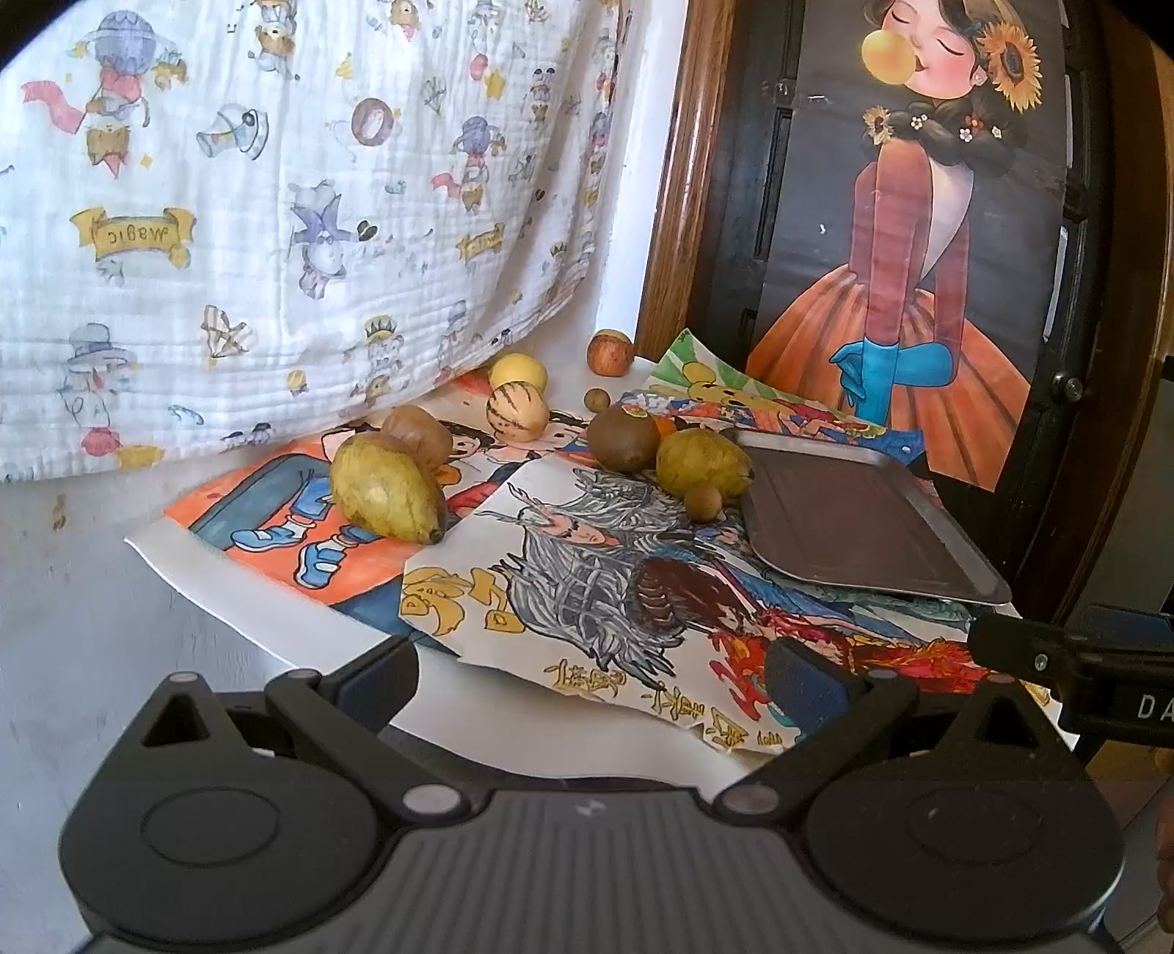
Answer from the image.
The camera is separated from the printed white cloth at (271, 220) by 0.234 metres.
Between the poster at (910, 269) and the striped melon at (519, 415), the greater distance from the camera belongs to the poster.
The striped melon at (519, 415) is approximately 0.052 metres in width.
